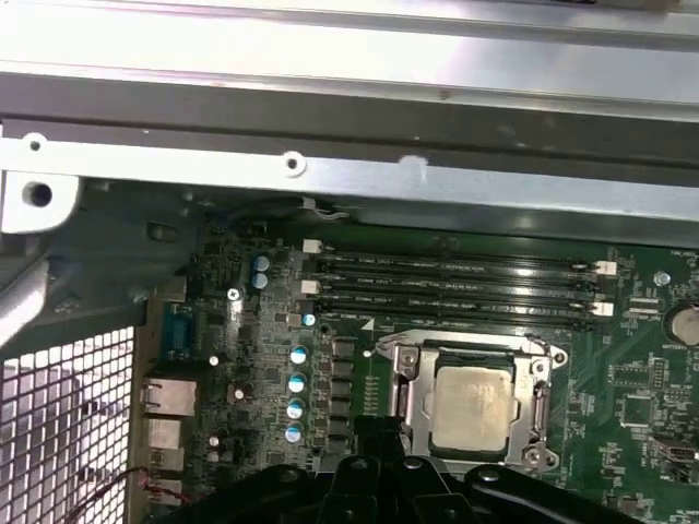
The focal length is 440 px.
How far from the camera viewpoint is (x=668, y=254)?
0.754ft

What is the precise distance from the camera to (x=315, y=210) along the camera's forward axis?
0.20 metres

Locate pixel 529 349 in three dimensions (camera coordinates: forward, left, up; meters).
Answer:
(0.229, -0.097, -0.044)

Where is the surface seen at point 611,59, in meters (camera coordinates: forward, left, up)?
(0.254, -0.156, 0.123)

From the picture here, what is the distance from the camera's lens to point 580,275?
8.83 inches

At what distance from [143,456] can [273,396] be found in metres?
0.07

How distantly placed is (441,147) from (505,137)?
0.039 feet

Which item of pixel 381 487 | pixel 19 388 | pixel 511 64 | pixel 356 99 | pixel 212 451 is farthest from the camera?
pixel 511 64

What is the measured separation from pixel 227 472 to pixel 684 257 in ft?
0.89

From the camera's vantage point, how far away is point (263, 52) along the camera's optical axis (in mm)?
255

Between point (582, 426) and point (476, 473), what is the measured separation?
0.16m

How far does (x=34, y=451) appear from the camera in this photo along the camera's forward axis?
0.14 metres

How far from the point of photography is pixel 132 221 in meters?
0.13

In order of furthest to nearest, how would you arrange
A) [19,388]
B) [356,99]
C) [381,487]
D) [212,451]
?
[212,451], [19,388], [381,487], [356,99]

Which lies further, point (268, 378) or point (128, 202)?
point (268, 378)

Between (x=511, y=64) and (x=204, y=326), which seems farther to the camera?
(x=511, y=64)

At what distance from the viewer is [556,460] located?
230mm

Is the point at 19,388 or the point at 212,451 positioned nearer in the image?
the point at 19,388

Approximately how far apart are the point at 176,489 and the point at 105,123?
0.654 feet

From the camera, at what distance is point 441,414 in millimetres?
224

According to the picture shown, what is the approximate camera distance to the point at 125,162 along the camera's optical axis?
83 millimetres

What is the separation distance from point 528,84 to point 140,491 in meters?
0.30

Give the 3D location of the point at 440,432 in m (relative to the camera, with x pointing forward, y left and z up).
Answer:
(0.224, -0.049, -0.086)
